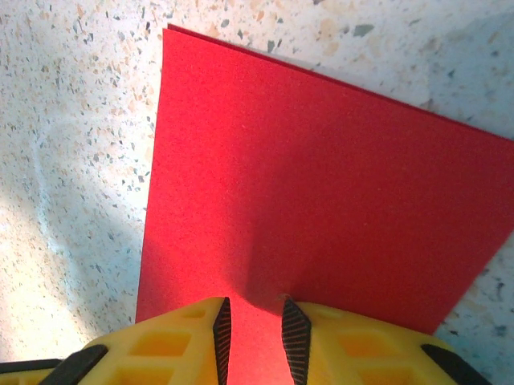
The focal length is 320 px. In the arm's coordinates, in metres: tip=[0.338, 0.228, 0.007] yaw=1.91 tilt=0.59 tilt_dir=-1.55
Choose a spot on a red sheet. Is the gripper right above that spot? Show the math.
Red sheet: at (302, 184)
Spot straight below the gripper: (268, 306)
Error right in the picture: about 0.011 m
Error up in the picture: about 0.040 m
Picture right, in the arm's axes = (cos(yaw), sin(yaw)) = (cos(1.91), sin(1.91)) = (-0.333, 0.943)
Picture up, in the arm's axes = (-sin(yaw), cos(yaw)) = (-0.943, -0.333)
Move = error right * picture right + error up * picture up = 0.011 * (-0.333, 0.943) + 0.040 * (-0.943, -0.333) = (-0.041, -0.003) m
Goal = tip + move = (0.338, 0.228) + (-0.041, -0.003) = (0.297, 0.225) m
Distance to move = sqrt((-0.041)^2 + (-0.003)^2) = 0.041 m
Lined up (within 0.02 m)? 0.041 >= 0.02, so no
